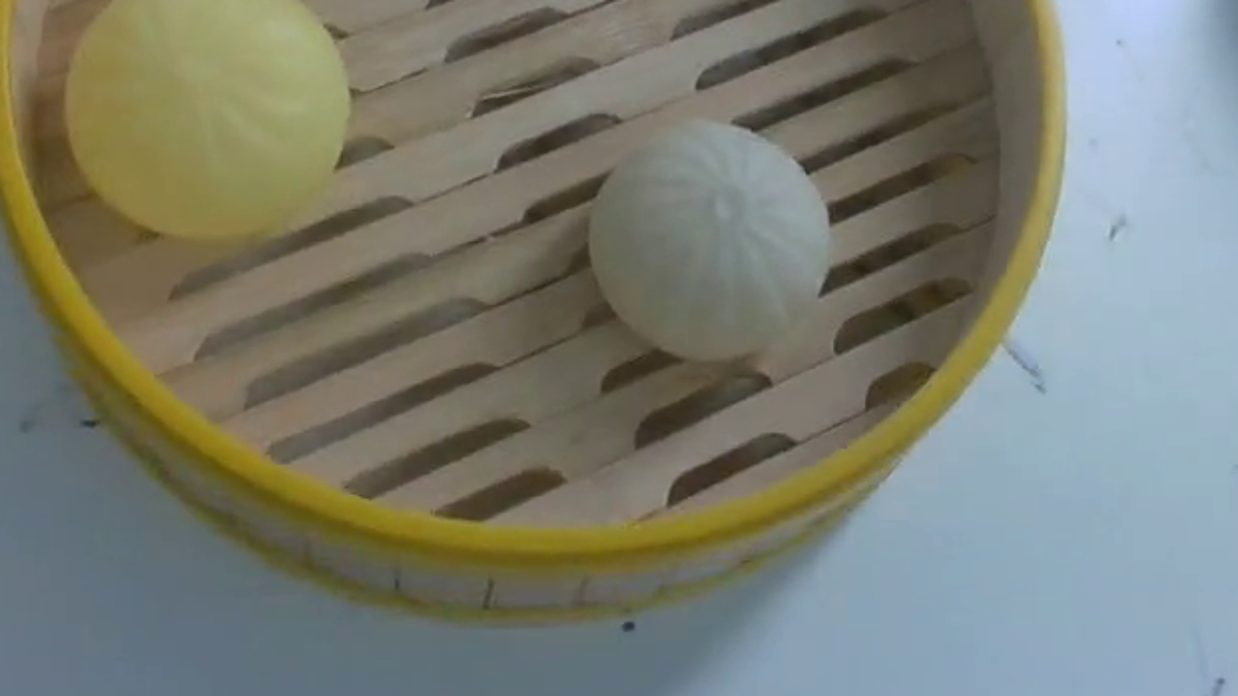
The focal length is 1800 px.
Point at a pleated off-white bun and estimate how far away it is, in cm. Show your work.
Location: (710, 236)
Edge pixels: (589, 241), (830, 241)
Size in the image = 830 - 589 = 241 px
Actual size ≈ 5.1 cm
Distance = focal length × actual size / size in the image = 1800 × 5.1 / 241 = 38.1 cm
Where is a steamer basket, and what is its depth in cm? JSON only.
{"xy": [497, 543], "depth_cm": 33.0}
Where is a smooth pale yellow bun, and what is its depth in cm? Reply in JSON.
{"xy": [202, 104], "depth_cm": 35.1}
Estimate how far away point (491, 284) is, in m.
0.39
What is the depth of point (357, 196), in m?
0.39
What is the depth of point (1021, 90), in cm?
41.1
